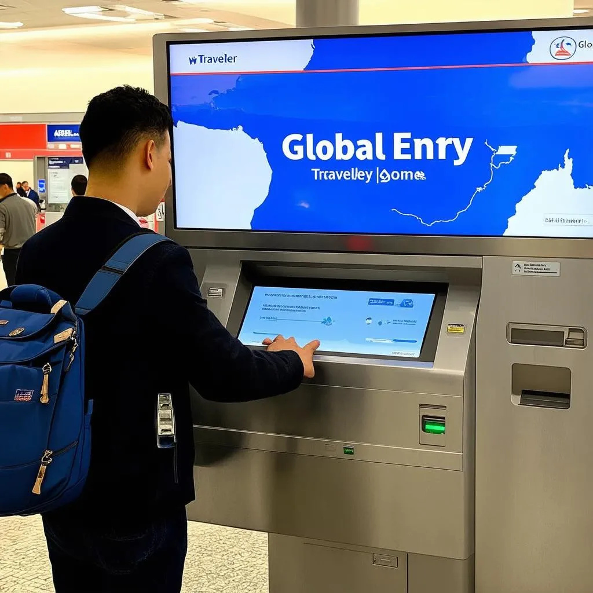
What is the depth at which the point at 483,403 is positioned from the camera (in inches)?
84.1

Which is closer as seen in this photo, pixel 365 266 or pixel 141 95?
pixel 141 95

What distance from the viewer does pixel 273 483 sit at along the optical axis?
7.62 ft

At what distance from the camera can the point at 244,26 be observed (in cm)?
1007

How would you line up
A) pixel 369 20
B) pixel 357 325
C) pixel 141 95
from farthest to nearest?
pixel 369 20 → pixel 357 325 → pixel 141 95

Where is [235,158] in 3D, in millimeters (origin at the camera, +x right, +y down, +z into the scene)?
(-177, -398, 2346)

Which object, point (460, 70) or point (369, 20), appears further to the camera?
point (369, 20)

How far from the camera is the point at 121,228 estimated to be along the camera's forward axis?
1.80 meters

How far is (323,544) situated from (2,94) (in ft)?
45.4

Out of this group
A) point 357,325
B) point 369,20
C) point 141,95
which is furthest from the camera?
point 369,20

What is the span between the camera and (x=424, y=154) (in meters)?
2.17

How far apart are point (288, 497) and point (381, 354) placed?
0.51 metres

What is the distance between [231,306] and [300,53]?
74 cm

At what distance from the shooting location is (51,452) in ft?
5.45

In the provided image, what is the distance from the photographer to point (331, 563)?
2461mm

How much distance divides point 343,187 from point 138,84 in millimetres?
11086

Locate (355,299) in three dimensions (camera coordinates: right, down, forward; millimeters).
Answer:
(166, 9, 2287)

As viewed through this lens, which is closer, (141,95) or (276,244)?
(141,95)

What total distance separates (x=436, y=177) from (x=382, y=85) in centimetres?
29

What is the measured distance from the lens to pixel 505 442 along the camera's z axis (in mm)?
2137

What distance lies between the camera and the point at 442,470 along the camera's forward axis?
6.95 ft

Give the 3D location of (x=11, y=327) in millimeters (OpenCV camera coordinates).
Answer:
(-600, 65, 1705)

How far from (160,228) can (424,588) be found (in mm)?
5407
